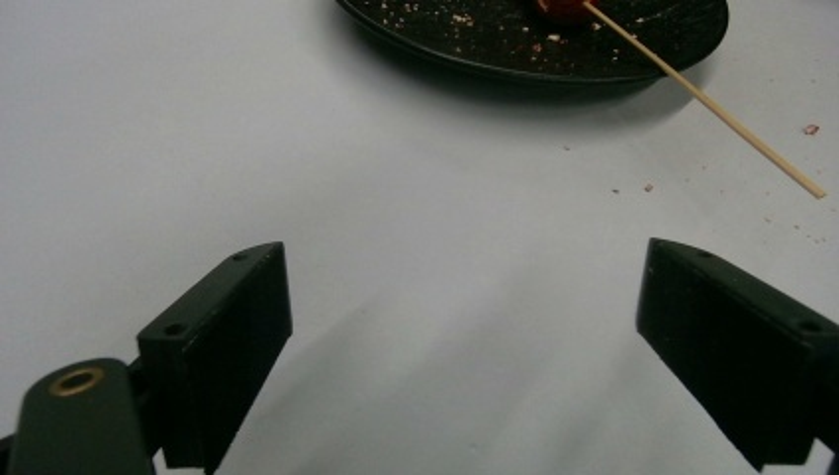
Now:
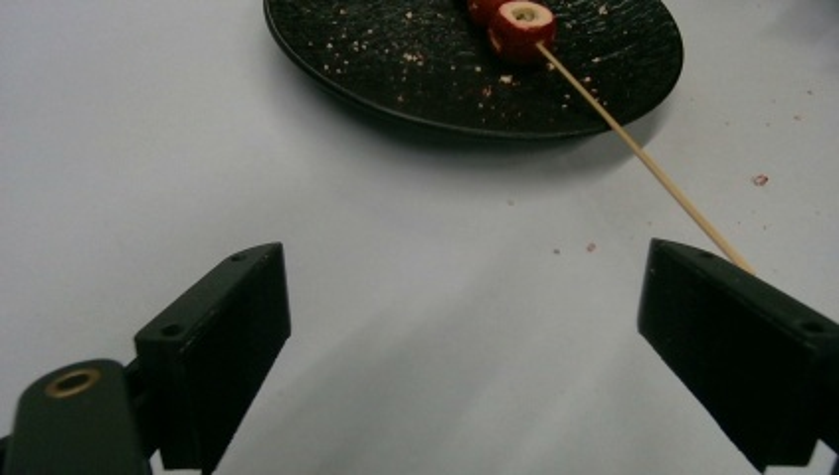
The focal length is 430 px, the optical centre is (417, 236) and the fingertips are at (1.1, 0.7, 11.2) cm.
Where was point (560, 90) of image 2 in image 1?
[608, 46]
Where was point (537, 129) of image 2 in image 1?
[593, 75]
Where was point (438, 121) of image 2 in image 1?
[497, 66]
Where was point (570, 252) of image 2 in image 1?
[628, 192]
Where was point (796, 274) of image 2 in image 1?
out of view
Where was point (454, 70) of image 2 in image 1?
[502, 30]
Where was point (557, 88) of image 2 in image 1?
[604, 44]
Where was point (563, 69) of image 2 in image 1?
[612, 23]
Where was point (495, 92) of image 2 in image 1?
[545, 48]
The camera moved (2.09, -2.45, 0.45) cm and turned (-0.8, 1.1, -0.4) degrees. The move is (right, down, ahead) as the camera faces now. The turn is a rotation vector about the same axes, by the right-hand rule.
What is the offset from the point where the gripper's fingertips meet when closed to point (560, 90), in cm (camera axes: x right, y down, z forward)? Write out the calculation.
Same point in image 1: (608, 46)
Lens distortion: small
Without the rotation = (608, 46) rotated by (0.8, -1.1, 0.4) degrees = (601, 42)
Parallax in y = 42 − 90 = -48 px
Pixels from centre = 42 − 236 = -194 px
Depth = (focal length × move down − pixels from centre × move ahead) / parallax = (430 × (-2.45) − (-194) × 0.45) / (-48) = (-1053.5 − (-87.3)) / (-48) = -966.2 / (-48) = 20.1 cm
Right of the camera = (x − centre x) × depth / focal length = (560 − 417) × 20.1 / 430 = 6.7 cm
Down from the camera = (y − centre y) × depth / focal length = (90 − 236) × 20.1 / 430 = -6.8 cm
From the fingertips = (right, down, depth) − fingertips = (6.7, -6.8, 20.1) − (1.1, 0.7, 11.2) = (5.6, -7.5, 8.9) cm
If I closed now, would that point be between the fingertips? no
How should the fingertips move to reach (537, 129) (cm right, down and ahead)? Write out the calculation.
Same point in image 1: (593, 75)
Lens distortion: small
Without the rotation = (593, 75) rotated by (0.8, -1.1, 0.4) degrees = (585, 71)
Parallax in y = 71 − 129 = -58 px
Pixels from centre = 71 − 236 = -165 px
Depth = (focal length × move down − pixels from centre × move ahead) / parallax = (430 × (-2.45) − (-165) × 0.45) / (-58) = (-1053.5 − (-74.25)) / (-58) = -979.25 / (-58) = 16.9 cm
Right of the camera = (x − centre x) × depth / focal length = (537 − 417) × 16.9 / 430 = 4.7 cm
Down from the camera = (y − centre y) × depth / focal length = (129 − 236) × 16.9 / 430 = -4.2 cm
From the fingertips = (right, down, depth) − fingertips = (4.7, -4.2, 16.9) − (1.1, 0.7, 11.2) = (3.6, -4.9, 5.7) cm
If I closed now, would that point be between the fingertips? no
